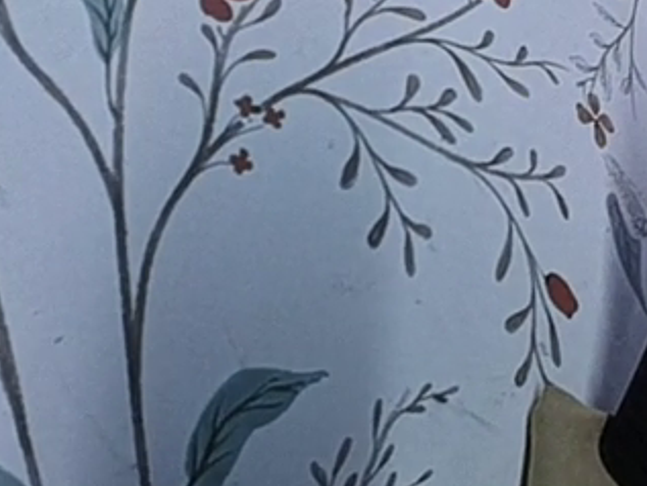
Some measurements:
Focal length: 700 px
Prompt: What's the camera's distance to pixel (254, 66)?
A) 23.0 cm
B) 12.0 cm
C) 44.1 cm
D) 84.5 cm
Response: B) 12.0 cm

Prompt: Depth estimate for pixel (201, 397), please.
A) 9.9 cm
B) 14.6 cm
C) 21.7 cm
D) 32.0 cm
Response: A) 9.9 cm

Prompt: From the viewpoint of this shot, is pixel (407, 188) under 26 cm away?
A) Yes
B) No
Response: A) Yes

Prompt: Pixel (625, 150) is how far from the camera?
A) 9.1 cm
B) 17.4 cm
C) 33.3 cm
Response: B) 17.4 cm

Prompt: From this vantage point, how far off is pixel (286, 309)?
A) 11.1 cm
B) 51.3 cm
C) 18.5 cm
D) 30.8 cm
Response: A) 11.1 cm

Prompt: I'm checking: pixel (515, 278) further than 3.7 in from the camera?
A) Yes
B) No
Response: A) Yes

